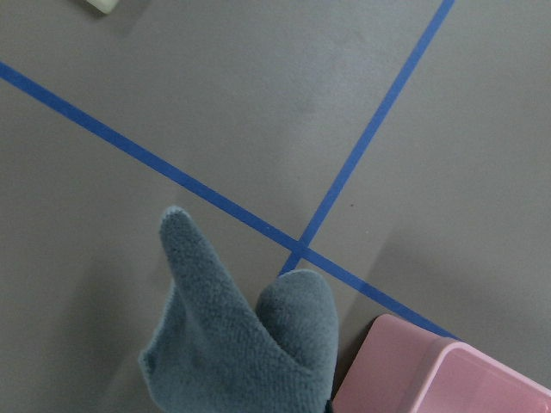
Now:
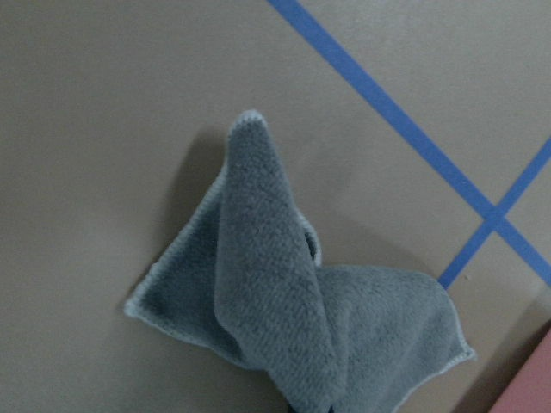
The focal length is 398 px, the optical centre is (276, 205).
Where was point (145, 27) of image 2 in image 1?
[33, 167]
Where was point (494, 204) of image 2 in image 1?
[297, 239]
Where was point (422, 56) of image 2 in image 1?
[216, 153]
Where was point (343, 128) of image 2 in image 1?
[170, 205]
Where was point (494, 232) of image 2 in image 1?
[302, 259]
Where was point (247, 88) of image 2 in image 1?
[100, 190]
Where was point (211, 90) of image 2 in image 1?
[77, 195]
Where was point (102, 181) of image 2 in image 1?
[15, 258]
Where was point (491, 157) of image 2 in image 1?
[285, 207]
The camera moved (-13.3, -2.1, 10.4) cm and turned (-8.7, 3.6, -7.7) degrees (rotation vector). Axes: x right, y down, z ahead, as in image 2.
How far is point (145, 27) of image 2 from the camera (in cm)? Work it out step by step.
In image 1: (33, 167)
Lens distortion: small
With the camera's turn undone = (33, 167) rotated by (8.7, -3.6, 7.7) degrees = (0, 65)
Disparity in x = 0 - 145 = -145 px
Pixels from centre = 0 - 276 = -276 px
Depth = (focal length * move right - pixels from centre * move ahead) / disparity = (398 * (-13.3) - (-276) * 10.4) / (-145) = (-5293.4 - (-2870.4)) / (-145) = -2423 / (-145) = 16.7 cm
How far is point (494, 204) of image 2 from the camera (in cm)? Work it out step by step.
In image 1: (297, 239)
Lens distortion: small
With the camera's turn undone = (297, 239) rotated by (8.7, -3.6, 7.7) degrees = (271, 179)
Disparity in x = 271 - 494 = -223 px
Pixels from centre = 271 - 276 = -5 px
Depth = (focal length * move right - pixels from centre * move ahead) / disparity = (398 * (-13.3) - (-5) * 10.4) / (-223) = (-5293.4 - (-52)) / (-223) = -5241.4 / (-223) = 23.5 cm
